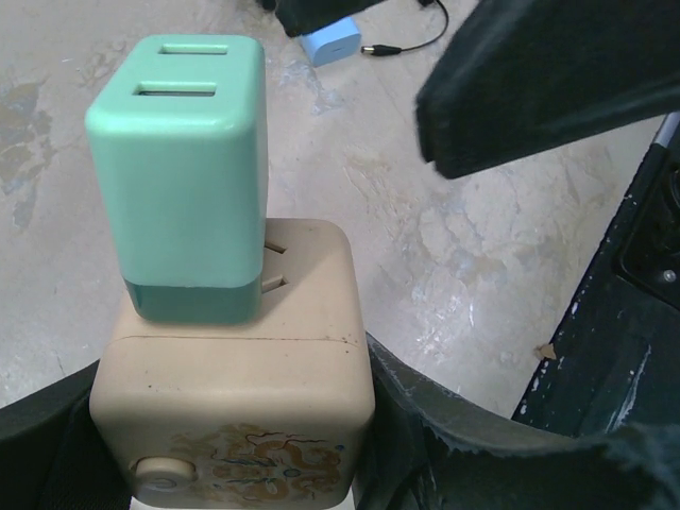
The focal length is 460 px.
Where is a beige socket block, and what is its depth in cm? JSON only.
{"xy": [232, 406], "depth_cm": 8.3}
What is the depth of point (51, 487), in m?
0.07
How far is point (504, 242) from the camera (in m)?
0.36
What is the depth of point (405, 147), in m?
0.37
